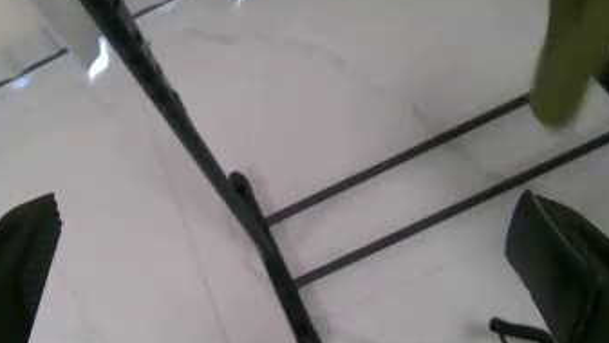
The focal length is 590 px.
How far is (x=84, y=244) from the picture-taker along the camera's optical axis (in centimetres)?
120.5

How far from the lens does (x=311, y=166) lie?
3.958 feet

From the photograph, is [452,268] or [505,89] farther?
[505,89]

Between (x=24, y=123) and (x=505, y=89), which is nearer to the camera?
(x=505, y=89)

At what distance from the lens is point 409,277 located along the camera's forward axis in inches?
41.72

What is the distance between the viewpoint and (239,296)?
1091 mm

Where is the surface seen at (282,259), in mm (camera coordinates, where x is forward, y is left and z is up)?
(1113, 43, -167)

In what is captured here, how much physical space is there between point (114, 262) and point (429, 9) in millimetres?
863

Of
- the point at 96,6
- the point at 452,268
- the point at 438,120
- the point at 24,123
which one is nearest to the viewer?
the point at 96,6

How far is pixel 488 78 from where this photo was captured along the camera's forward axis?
4.062ft

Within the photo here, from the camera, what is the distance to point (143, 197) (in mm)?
1237

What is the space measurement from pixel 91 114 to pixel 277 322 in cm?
69.3

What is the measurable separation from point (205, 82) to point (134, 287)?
50.2cm

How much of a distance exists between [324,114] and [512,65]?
14.92 inches

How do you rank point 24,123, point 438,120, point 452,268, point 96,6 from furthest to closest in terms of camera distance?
point 24,123, point 438,120, point 452,268, point 96,6

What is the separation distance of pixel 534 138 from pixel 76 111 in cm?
100.1

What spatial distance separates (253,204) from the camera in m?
1.162

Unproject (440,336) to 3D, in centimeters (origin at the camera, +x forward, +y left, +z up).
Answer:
(100.2, -22.6, -28.0)

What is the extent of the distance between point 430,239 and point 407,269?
0.235 ft

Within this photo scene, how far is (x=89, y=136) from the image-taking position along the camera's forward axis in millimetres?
1345

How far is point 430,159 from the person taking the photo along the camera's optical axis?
1167 millimetres

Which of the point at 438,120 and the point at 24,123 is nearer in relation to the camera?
the point at 438,120

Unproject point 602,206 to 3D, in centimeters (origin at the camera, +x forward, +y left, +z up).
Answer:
(107.1, -50.8, -6.4)
